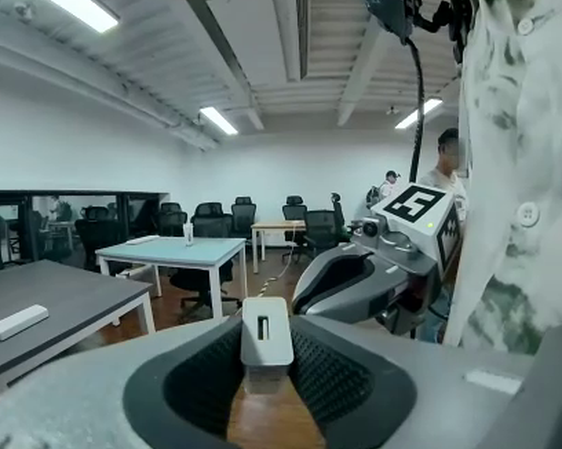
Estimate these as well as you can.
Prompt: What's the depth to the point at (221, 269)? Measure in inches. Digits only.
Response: 68.4

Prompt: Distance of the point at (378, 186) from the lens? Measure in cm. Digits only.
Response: 378.2

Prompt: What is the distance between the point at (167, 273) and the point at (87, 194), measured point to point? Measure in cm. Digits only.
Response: 159.0

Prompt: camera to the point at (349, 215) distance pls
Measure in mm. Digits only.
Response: 3883

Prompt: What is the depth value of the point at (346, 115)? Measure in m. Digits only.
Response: 3.239

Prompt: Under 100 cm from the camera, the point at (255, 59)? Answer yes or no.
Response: No

